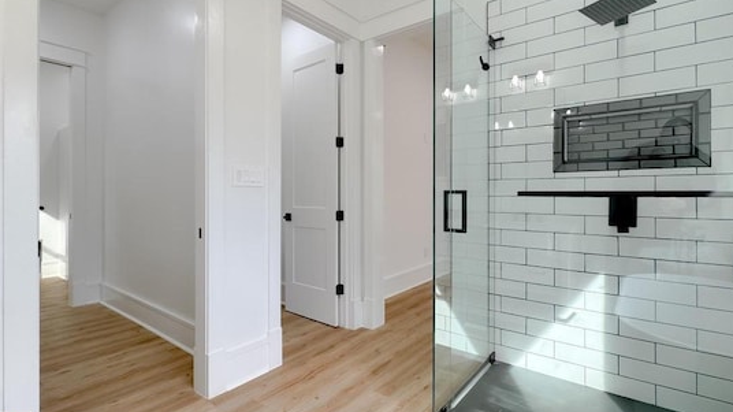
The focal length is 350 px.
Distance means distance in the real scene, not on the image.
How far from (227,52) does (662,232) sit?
2543mm

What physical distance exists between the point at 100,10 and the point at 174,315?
3081 mm

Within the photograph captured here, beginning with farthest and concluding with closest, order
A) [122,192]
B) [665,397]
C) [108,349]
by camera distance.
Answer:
[122,192] > [108,349] > [665,397]

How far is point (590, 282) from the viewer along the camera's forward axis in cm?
192

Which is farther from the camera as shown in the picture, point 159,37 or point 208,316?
point 159,37

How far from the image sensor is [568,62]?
193 centimetres

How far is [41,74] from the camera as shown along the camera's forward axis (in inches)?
182

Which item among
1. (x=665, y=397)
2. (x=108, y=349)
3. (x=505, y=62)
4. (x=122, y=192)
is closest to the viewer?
(x=665, y=397)

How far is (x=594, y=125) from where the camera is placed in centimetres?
187

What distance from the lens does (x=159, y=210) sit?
2.97 m

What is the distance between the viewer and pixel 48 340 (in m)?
2.90

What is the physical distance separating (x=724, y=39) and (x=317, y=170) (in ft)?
8.77

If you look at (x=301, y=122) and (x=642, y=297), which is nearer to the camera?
(x=642, y=297)

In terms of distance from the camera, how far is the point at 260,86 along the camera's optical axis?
2.24 metres

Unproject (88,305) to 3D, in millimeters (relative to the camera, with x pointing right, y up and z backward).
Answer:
(-2693, -966, -3712)

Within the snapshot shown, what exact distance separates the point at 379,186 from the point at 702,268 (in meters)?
2.10

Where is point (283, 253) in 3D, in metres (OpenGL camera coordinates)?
(-0.79, -0.46, -3.55)

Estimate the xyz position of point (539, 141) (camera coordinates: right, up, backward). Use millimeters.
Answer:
(1046, 387, -2044)

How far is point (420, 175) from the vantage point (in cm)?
433

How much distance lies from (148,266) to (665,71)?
3.81 m

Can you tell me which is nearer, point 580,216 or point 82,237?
point 580,216

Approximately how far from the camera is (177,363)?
2479 millimetres

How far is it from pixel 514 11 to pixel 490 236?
141 cm
